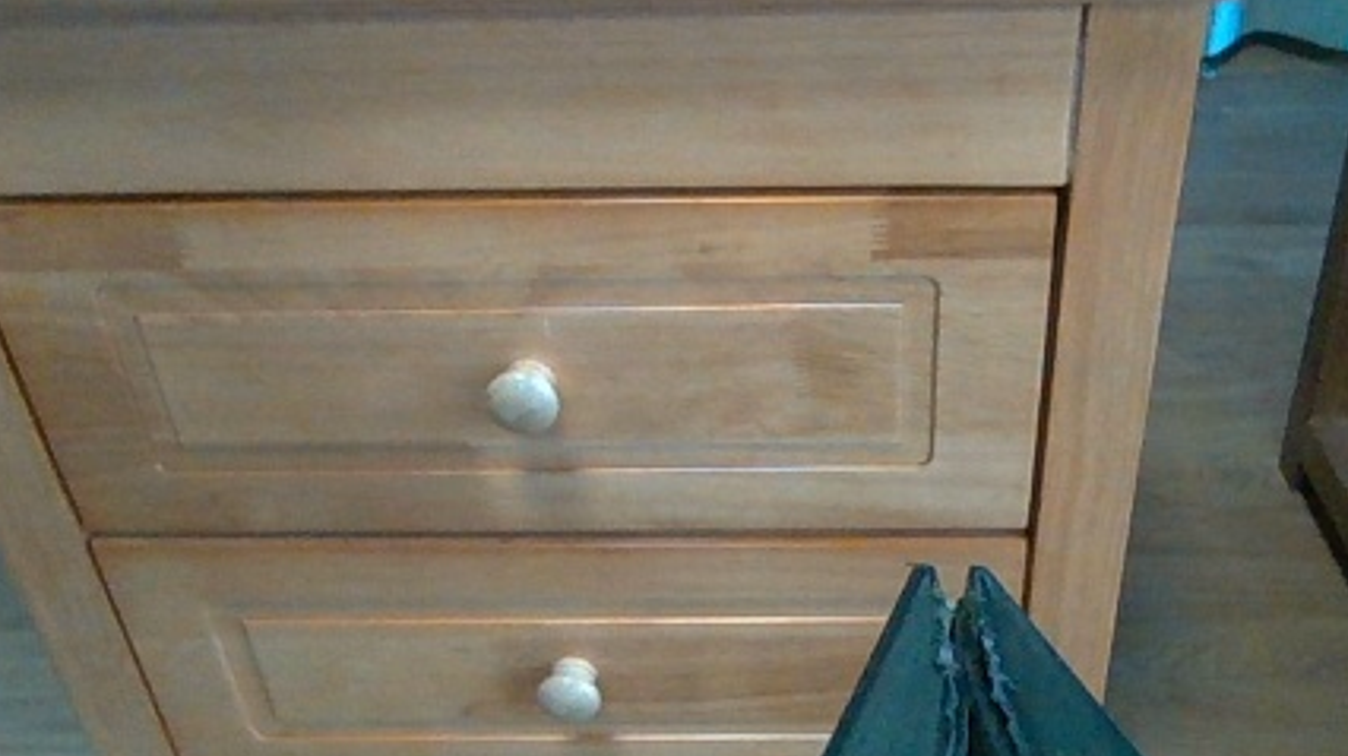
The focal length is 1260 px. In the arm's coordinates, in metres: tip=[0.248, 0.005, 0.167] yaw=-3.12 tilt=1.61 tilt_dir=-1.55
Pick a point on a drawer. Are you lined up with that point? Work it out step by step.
Drawer: at (517, 362)
Where the gripper would land, going straight down: below the picture
Offset right in the picture: about -0.120 m
Offset up in the picture: about 0.308 m
Picture right, in the arm's axes = (cos(yaw), sin(yaw)) = (cos(-3.12), sin(-3.12)) = (-1.000, -0.022)
Picture up, in the arm's axes = (-sin(yaw), cos(yaw)) = (0.022, -1.000)
Move = offset right * picture right + offset up * picture up = -0.120 * (-1.000, -0.022) + 0.308 * (0.022, -1.000) = (0.127, -0.305) m
Target = tip + move = (0.248, 0.005) + (0.127, -0.305) = (0.375, -0.300) m
Length of the move = sqrt(0.127^2 + (-0.305)^2) = 0.330 m
Lined up (within 0.02 m)? 0.330 >= 0.02, so no
